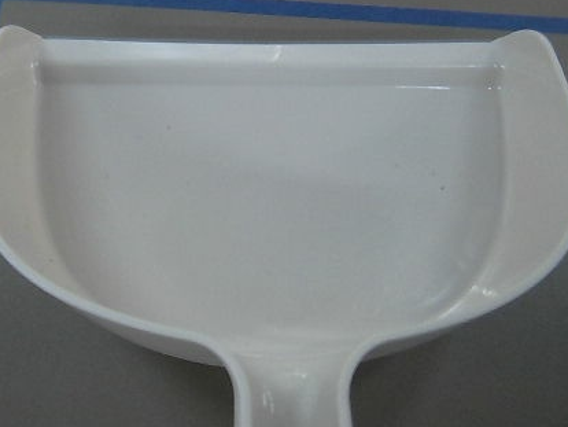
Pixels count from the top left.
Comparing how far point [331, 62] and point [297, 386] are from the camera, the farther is point [331, 62].
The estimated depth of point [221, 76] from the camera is thirty centimetres.
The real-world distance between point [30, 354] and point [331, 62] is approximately nineteen centimetres.
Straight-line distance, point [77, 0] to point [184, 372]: twenty-one centimetres.
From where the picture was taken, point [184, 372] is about twenty-seven centimetres away.
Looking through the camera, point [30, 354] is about twenty-seven centimetres away.
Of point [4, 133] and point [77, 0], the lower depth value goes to point [4, 133].
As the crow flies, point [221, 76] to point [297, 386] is eighteen centimetres.
